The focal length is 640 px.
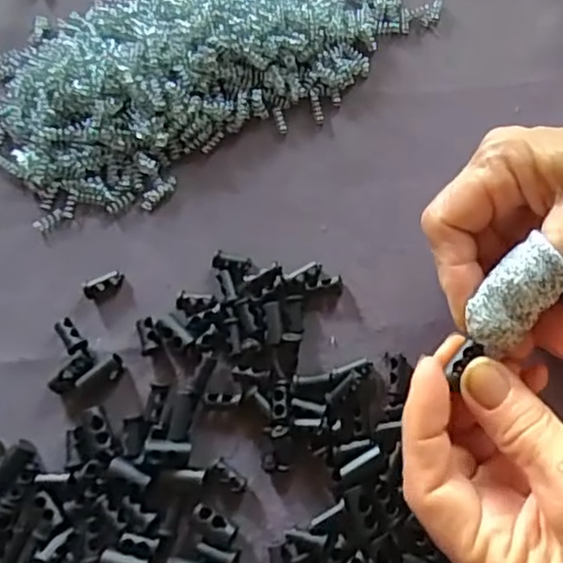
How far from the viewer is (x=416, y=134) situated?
302 millimetres

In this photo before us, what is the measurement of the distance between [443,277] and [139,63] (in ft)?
0.608

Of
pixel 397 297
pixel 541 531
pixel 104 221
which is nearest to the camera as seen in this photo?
pixel 541 531

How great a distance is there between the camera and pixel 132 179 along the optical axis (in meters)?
0.329

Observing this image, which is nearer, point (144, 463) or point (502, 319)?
point (502, 319)

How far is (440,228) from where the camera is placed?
0.233 metres

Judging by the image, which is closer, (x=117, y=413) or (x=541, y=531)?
(x=541, y=531)

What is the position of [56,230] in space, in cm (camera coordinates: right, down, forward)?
(-10.1, -2.8, 33.8)

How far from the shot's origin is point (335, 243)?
0.993 ft

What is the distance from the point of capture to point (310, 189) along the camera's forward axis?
310 millimetres

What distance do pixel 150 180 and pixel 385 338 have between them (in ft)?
0.441

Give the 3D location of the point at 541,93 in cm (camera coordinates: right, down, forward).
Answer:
(12.8, -9.1, 29.0)

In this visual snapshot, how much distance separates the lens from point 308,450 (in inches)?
11.23

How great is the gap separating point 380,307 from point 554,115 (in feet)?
0.412

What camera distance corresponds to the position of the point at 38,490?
31.1 cm

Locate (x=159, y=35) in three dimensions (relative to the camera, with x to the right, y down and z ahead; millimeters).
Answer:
(-60, -123, 322)

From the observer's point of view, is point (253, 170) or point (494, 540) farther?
point (253, 170)

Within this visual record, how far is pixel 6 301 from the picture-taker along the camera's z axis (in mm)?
338

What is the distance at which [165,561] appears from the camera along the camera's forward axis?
294mm

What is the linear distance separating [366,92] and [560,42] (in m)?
0.105

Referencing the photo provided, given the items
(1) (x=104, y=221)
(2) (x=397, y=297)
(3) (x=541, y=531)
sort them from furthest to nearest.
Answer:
(1) (x=104, y=221) → (2) (x=397, y=297) → (3) (x=541, y=531)

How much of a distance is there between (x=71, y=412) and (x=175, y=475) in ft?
0.179

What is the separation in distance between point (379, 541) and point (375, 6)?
24.2cm
